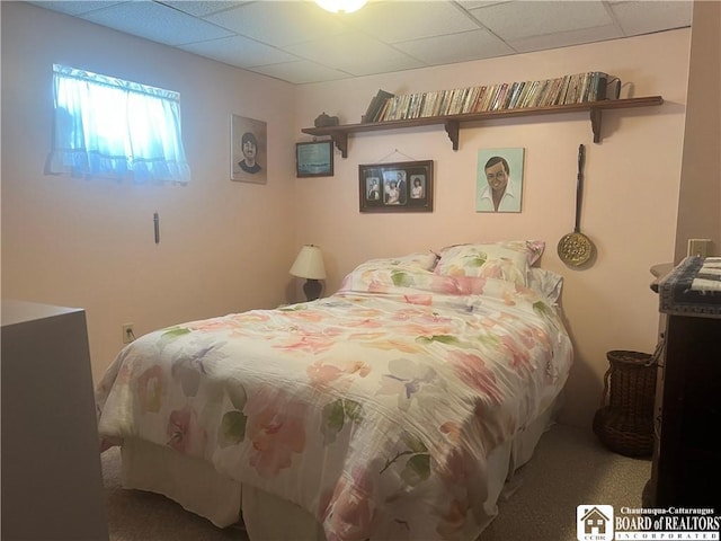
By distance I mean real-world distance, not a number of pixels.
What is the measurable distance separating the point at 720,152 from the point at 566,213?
2.98 feet

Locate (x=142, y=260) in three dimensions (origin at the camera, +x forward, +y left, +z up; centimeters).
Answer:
(308, 126, 6)

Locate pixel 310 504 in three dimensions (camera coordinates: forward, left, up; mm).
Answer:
(1623, 153, -711)

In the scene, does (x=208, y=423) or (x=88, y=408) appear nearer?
(x=88, y=408)

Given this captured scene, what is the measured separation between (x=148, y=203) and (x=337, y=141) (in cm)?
140

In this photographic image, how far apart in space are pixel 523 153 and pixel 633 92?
64 centimetres

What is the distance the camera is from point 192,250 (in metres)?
3.36

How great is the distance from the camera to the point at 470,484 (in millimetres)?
1583

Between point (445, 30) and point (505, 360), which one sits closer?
point (505, 360)

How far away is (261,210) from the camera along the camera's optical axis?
12.6ft

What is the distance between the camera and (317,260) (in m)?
3.84

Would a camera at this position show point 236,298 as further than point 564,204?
Yes

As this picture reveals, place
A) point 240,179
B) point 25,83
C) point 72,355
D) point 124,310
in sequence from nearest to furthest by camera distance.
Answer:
point 72,355 < point 25,83 < point 124,310 < point 240,179

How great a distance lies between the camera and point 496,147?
10.7 ft

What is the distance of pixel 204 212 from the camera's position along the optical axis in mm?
3424

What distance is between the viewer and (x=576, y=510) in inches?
84.7

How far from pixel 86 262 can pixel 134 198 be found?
443mm

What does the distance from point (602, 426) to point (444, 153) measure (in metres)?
1.85

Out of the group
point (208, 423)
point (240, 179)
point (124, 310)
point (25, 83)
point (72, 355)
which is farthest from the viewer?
point (240, 179)

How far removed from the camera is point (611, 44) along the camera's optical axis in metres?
2.87

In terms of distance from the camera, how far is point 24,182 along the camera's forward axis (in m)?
2.54

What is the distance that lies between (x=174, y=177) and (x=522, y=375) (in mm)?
2274

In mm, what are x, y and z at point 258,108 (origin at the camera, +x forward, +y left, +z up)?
(3768, 720, 1142)
